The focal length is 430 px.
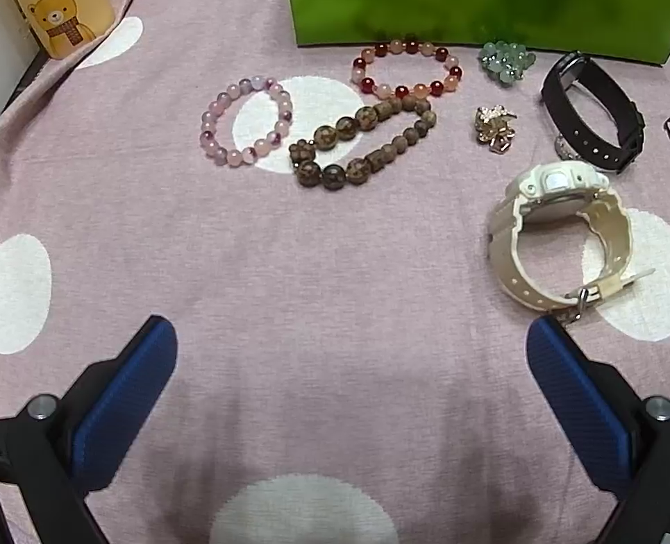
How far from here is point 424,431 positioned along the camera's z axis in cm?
15.4

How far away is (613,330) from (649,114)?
6.05 inches

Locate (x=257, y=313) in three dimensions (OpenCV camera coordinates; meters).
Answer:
(-0.032, 0.018, 0.177)

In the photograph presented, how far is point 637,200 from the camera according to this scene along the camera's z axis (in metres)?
0.183

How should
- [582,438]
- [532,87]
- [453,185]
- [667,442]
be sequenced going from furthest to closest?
[532,87]
[453,185]
[582,438]
[667,442]

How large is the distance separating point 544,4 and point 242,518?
0.303 m

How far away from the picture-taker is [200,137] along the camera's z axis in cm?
21.0

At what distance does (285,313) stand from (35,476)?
128 millimetres

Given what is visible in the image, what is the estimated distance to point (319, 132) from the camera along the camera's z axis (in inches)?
7.89

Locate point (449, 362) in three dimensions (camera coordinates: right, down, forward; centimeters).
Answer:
(4.5, 3.7, 16.3)

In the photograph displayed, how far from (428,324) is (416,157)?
8.4 cm

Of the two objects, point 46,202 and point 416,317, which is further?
point 46,202

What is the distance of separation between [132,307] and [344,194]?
11.2 cm

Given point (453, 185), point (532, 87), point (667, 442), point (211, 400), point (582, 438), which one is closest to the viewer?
point (667, 442)

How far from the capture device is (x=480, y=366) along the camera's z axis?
0.162m

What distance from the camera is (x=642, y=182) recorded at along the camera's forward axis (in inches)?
7.38

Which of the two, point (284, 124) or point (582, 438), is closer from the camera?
point (582, 438)

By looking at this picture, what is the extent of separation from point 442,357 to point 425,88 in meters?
0.143

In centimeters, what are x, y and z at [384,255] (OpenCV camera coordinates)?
(2.1, -0.7, 18.3)

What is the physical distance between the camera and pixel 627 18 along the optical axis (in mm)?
189

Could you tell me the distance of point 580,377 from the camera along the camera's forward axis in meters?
0.083

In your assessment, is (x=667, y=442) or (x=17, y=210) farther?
(x=17, y=210)

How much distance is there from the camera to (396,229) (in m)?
0.187
